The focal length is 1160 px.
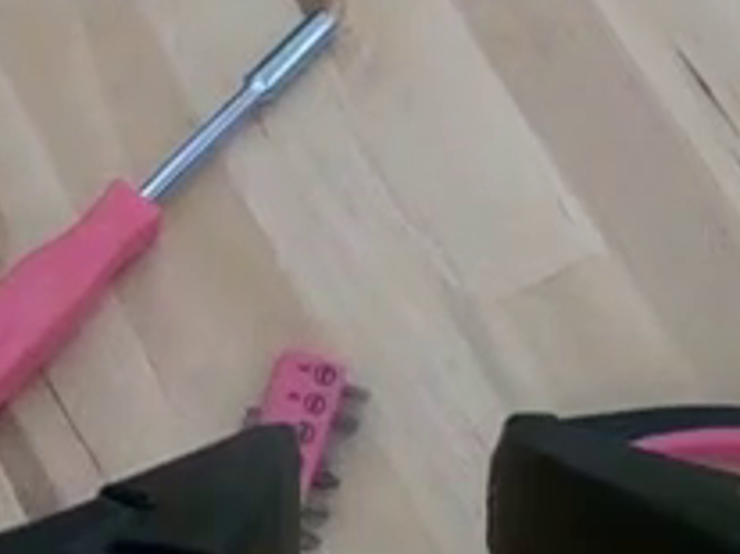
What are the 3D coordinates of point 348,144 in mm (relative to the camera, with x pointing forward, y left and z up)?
(331, 7, 38)

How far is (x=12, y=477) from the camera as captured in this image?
10.89 inches

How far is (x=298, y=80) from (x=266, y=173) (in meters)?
0.032

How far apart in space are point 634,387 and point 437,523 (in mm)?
69

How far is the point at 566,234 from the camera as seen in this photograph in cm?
33.6

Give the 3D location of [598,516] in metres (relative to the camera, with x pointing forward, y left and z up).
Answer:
(0.081, -0.015, -0.016)

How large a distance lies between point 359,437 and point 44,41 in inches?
5.58

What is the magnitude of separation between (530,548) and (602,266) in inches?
9.75

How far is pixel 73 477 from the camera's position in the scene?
280 mm

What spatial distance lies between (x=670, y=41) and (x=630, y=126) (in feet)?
0.118

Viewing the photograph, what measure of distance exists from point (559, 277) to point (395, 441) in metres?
0.069

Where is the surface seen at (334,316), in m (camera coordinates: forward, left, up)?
(0.311, 0.010, -0.010)

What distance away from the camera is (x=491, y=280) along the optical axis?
1.066 feet

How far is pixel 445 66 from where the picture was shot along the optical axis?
348 millimetres

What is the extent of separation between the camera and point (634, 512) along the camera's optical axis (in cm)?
7.7

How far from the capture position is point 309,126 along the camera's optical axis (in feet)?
1.083

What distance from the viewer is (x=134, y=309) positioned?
0.299 m

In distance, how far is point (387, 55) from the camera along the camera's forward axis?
344 mm
